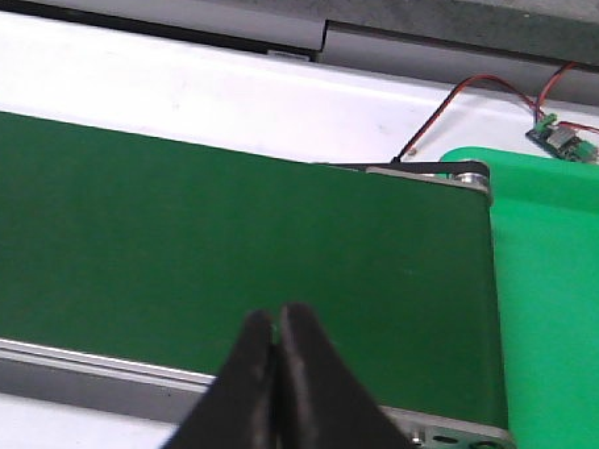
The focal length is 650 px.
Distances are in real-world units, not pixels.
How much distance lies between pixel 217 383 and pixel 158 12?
1.723 feet

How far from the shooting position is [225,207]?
0.378m

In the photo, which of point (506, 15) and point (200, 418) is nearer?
point (200, 418)

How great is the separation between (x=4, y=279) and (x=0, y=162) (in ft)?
0.270

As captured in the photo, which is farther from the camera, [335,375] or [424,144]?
[424,144]

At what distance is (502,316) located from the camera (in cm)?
43.3

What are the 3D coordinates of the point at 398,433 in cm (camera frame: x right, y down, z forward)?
(1.1, 2.4, 7.6)

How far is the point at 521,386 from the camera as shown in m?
0.403

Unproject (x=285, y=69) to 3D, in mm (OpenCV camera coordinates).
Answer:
(-13, -136, 561)

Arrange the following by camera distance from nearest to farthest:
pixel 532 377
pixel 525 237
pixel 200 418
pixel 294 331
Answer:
pixel 200 418, pixel 294 331, pixel 532 377, pixel 525 237

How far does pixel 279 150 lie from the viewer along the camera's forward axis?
50.2 cm

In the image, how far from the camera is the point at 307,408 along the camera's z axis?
81 millimetres

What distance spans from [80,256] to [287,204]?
12.0cm

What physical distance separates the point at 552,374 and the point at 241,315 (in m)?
0.201

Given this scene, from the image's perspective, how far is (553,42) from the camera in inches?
20.15

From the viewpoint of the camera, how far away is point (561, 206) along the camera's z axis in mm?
494

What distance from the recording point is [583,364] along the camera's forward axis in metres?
0.417

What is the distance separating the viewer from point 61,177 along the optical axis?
14.75 inches

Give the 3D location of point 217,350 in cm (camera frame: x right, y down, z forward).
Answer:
(-4.1, 6.2, 32.5)

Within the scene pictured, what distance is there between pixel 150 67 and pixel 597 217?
0.372 metres

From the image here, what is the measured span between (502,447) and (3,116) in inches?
13.26

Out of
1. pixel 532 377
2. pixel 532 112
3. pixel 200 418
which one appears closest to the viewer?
pixel 200 418

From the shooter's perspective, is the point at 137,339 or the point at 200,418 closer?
the point at 200,418
